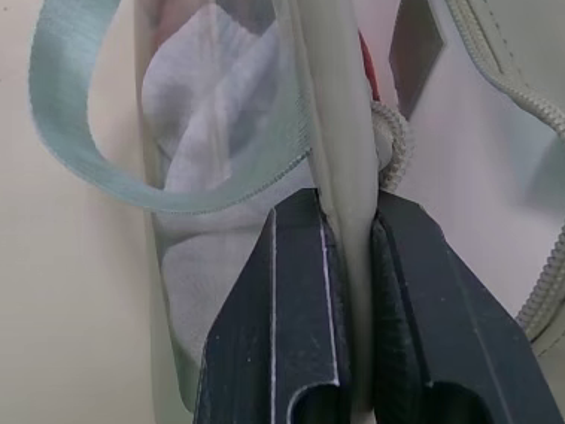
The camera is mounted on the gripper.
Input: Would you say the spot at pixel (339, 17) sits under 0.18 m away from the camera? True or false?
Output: True.
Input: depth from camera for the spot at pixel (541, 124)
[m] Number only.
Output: 0.092
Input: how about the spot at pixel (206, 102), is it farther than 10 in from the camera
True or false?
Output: False.
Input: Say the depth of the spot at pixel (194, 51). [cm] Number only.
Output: 20.4
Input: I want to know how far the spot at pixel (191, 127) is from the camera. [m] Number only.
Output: 0.209
